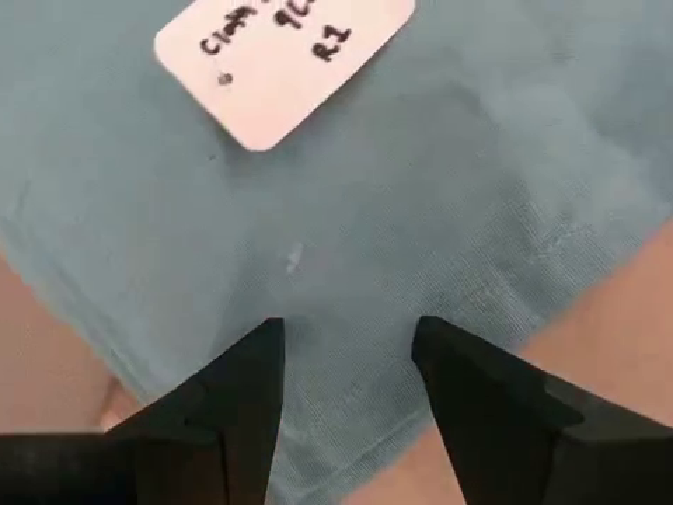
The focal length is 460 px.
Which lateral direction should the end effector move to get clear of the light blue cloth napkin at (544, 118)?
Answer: Left
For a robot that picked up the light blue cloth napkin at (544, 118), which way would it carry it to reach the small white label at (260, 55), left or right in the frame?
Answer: Left
